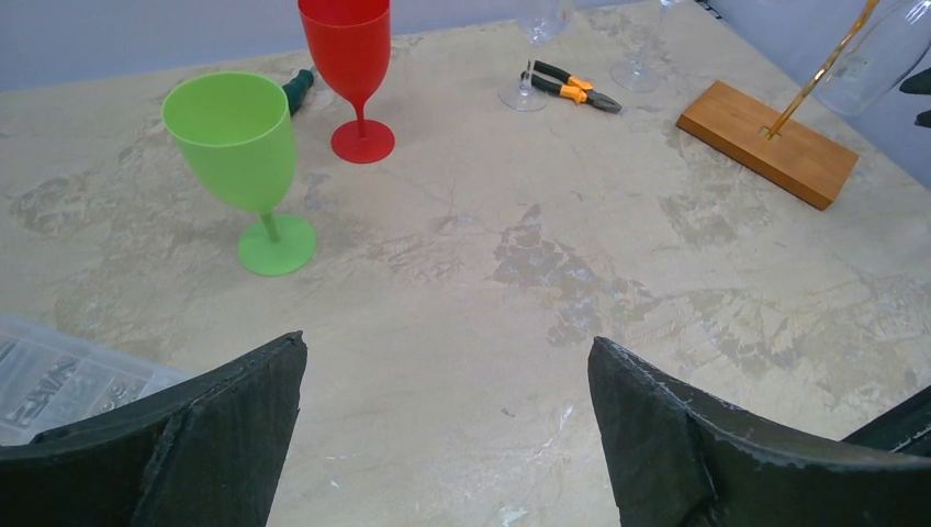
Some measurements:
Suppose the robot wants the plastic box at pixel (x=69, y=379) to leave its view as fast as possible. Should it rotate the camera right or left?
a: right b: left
a
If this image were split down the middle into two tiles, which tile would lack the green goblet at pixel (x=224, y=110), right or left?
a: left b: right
b
